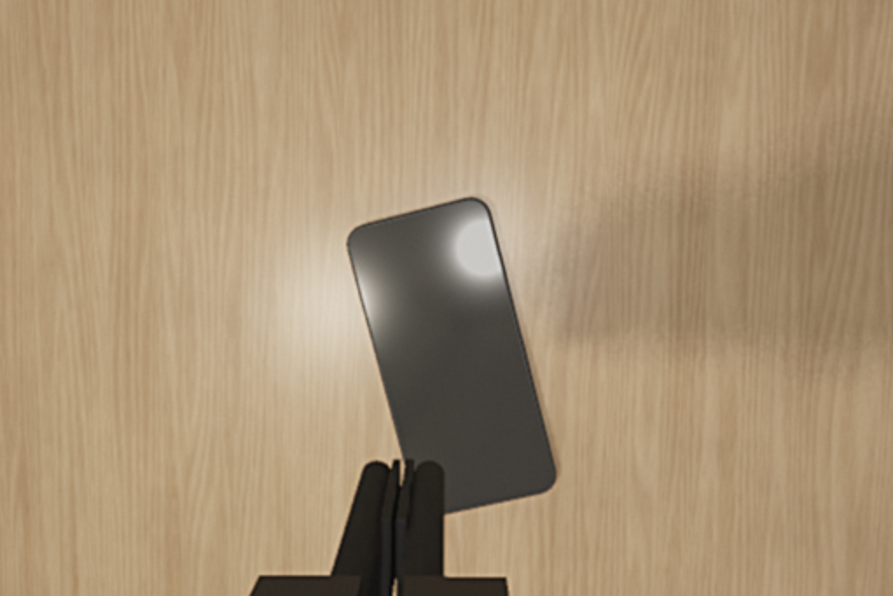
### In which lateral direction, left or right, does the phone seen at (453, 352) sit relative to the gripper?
right

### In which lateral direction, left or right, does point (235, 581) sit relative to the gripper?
left

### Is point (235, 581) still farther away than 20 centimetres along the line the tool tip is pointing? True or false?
False.

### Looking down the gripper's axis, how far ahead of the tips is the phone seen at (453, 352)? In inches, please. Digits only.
5.6

